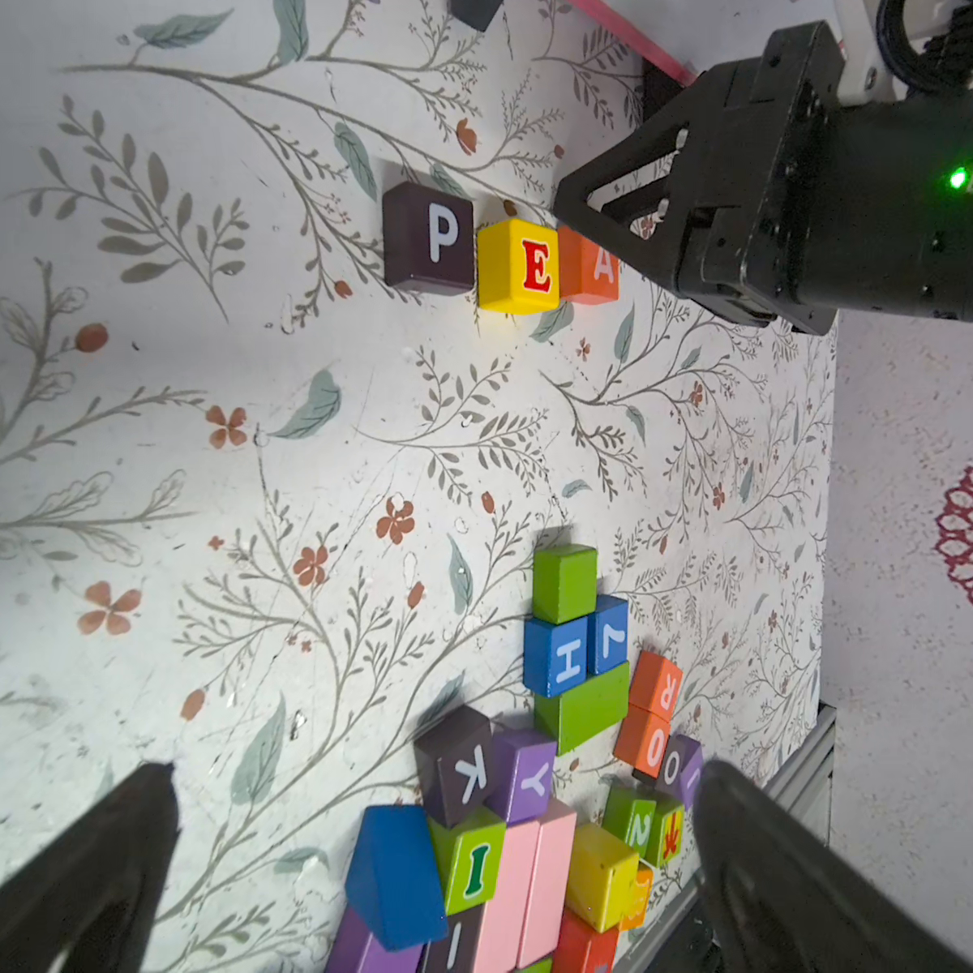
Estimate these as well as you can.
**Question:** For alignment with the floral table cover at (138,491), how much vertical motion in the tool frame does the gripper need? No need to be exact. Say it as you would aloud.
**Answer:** up two centimetres

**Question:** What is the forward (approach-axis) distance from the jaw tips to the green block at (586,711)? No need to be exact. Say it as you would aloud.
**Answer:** thirteen centimetres

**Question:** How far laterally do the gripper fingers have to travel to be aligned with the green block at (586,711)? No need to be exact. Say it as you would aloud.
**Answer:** right six centimetres

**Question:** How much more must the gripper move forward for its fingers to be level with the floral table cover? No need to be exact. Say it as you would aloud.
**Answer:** seven centimetres

